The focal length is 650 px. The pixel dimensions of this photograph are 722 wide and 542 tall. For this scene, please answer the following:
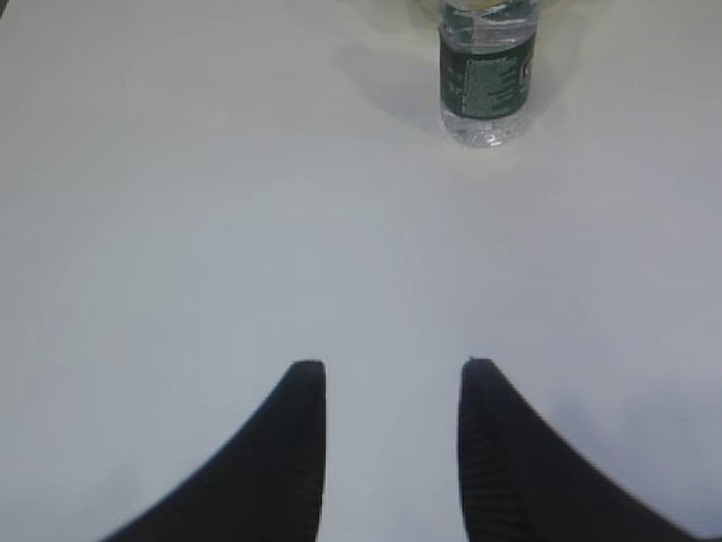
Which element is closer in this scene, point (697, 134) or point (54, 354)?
point (54, 354)

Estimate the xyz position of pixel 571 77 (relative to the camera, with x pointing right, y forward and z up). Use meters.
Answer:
(0.156, 0.473, 0.143)

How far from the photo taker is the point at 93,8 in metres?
0.593

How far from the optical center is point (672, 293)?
36.7cm

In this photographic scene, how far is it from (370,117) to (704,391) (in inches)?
11.03

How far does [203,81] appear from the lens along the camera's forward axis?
1.703 ft

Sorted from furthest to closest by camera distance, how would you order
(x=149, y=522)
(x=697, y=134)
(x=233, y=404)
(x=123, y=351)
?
(x=697, y=134) > (x=123, y=351) > (x=233, y=404) > (x=149, y=522)

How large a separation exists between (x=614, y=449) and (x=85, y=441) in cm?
27.3

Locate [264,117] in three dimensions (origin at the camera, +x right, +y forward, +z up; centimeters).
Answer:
(-7.3, 48.8, 11.6)

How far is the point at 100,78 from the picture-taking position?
535 mm

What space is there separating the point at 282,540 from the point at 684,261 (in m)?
0.359

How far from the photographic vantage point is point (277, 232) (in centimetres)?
42.5

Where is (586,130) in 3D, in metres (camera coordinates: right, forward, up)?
(0.156, 0.443, 0.097)

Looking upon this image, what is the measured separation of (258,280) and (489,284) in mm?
141

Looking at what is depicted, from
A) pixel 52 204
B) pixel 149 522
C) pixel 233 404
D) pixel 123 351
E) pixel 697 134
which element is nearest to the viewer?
pixel 149 522

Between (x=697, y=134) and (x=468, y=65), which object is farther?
(x=697, y=134)

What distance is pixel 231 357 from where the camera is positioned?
0.378 m

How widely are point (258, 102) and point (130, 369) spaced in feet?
0.736

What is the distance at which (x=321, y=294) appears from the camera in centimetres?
39.5

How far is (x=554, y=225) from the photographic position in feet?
1.321

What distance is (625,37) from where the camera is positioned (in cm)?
48.9

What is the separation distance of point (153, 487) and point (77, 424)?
0.060m

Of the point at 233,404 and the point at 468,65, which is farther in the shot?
the point at 468,65
